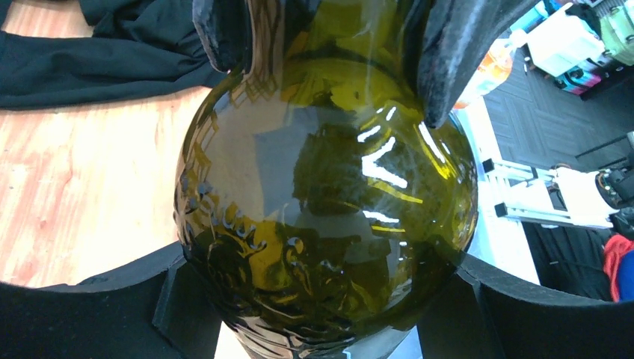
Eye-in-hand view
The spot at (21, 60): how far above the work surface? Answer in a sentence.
It's 21 millimetres up.
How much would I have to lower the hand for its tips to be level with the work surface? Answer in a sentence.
The tips are 308 millimetres up.
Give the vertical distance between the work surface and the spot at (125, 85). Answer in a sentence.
It's 19 millimetres up.
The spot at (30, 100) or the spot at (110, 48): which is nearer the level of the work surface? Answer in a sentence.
It's the spot at (30, 100).
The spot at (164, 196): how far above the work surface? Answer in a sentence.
Its height is 0 millimetres.
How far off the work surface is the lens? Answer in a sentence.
The camera is at 437 millimetres.
